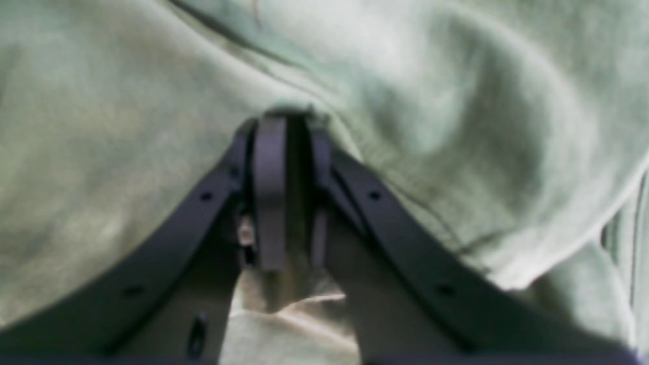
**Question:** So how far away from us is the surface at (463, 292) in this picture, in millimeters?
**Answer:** Approximately 58mm.

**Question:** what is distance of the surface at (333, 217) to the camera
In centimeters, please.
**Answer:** Roughly 8.9cm from the viewpoint.

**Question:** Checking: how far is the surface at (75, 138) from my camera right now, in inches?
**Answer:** The depth is 4.2in.

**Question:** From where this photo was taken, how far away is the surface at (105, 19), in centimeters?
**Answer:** 10.2cm or so.

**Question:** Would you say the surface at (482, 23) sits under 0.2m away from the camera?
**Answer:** Yes

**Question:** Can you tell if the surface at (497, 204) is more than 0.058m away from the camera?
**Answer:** Yes

